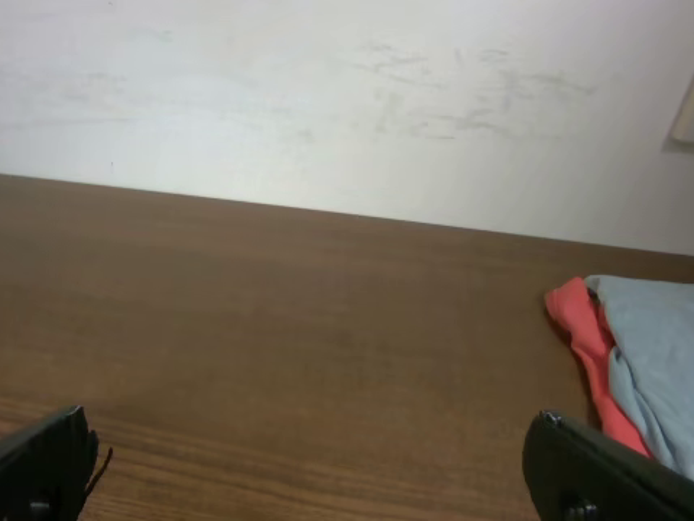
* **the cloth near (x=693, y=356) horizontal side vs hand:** Right
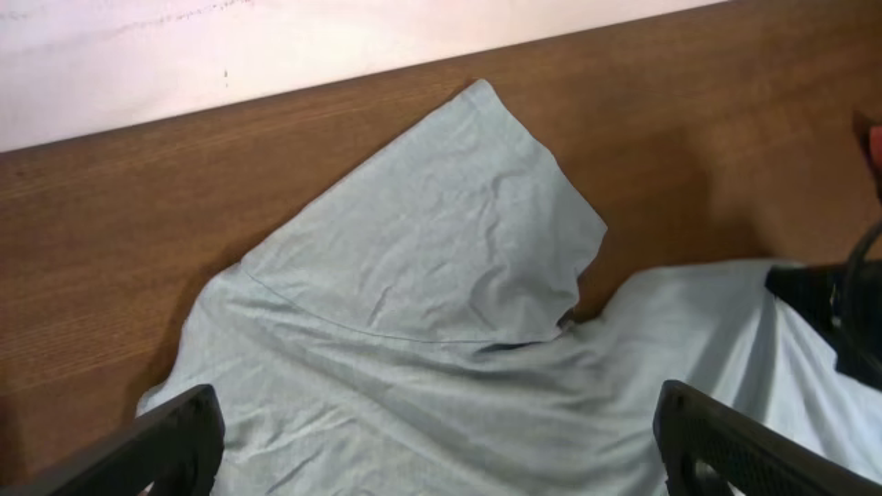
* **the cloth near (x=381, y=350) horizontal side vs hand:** Left
